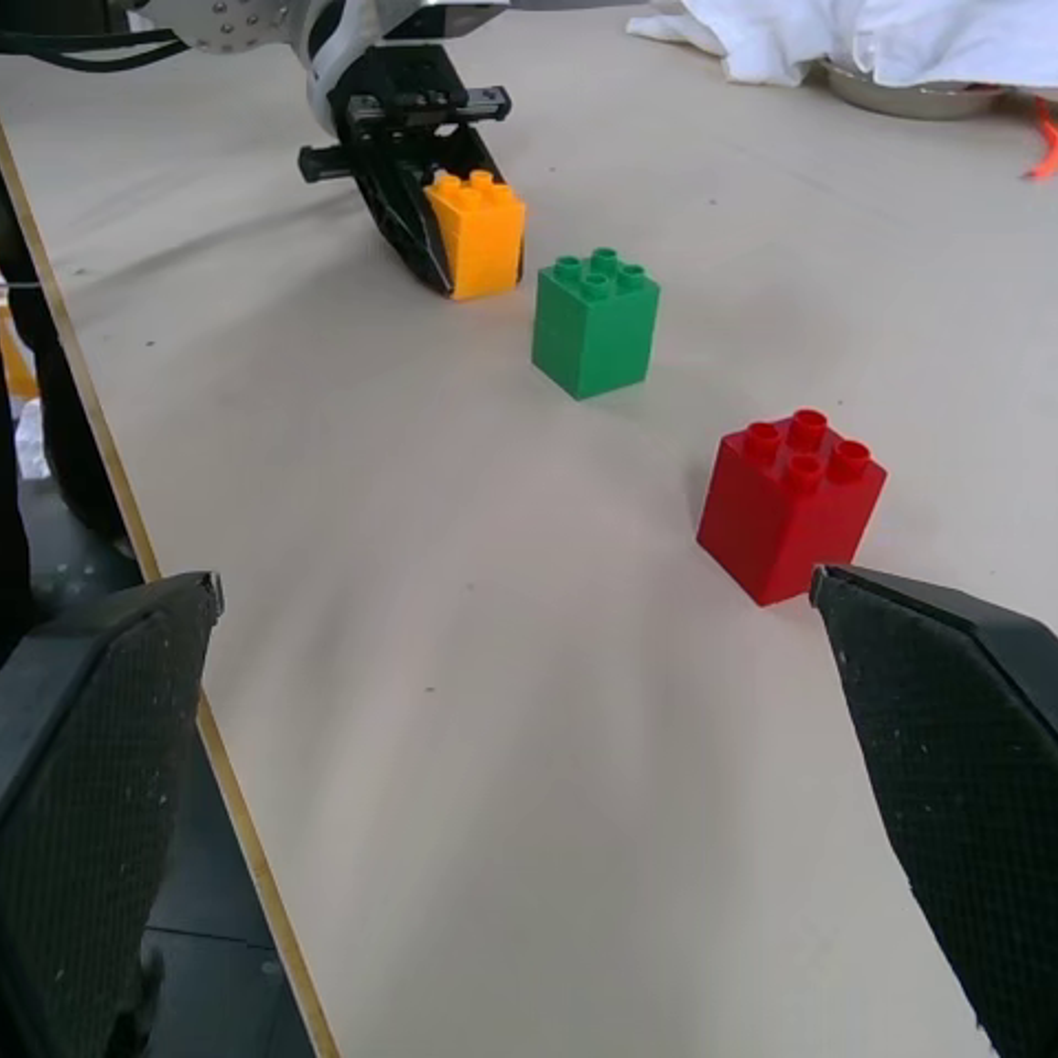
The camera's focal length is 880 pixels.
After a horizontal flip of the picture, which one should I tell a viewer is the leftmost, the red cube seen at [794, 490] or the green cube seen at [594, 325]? the red cube
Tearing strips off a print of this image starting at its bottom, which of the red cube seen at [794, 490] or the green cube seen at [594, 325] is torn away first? the red cube
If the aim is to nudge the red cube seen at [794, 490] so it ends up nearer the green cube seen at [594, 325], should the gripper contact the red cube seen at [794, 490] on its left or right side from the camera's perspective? right
